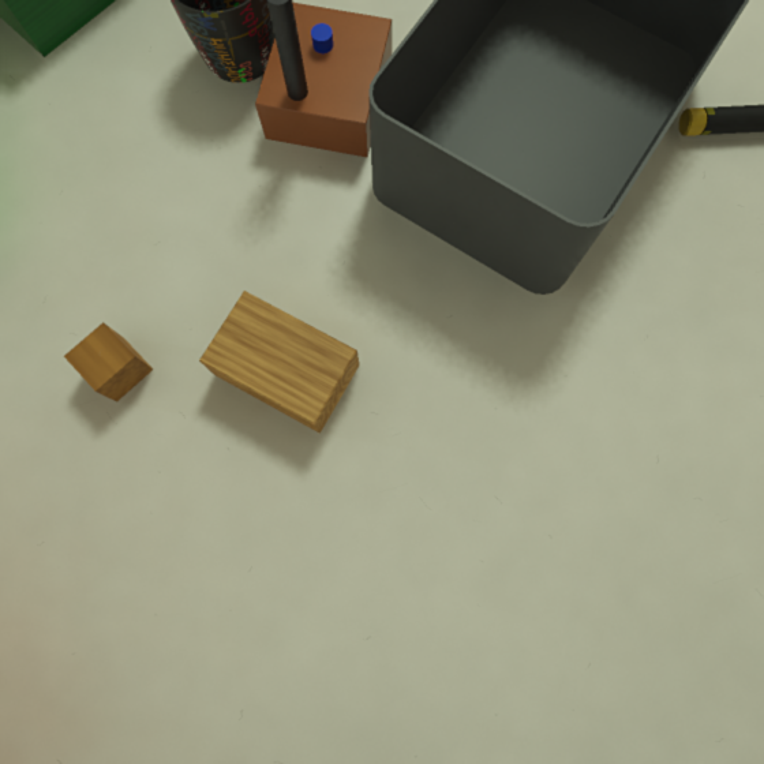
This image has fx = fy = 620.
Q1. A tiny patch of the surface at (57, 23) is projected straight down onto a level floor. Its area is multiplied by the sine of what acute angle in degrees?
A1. 0

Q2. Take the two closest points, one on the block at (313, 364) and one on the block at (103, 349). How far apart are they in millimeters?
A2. 32

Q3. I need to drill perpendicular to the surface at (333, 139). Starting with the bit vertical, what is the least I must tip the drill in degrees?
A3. 90

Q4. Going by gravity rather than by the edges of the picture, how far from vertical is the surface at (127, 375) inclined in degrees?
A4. 0

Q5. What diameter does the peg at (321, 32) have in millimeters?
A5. 11

